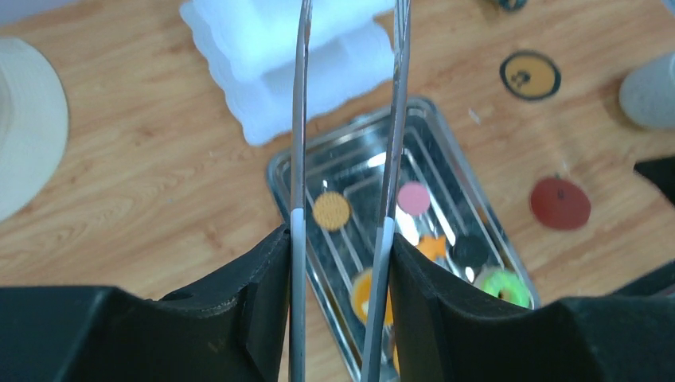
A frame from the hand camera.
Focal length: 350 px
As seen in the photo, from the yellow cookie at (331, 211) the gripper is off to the right.
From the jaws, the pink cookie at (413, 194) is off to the right as seen in the photo.
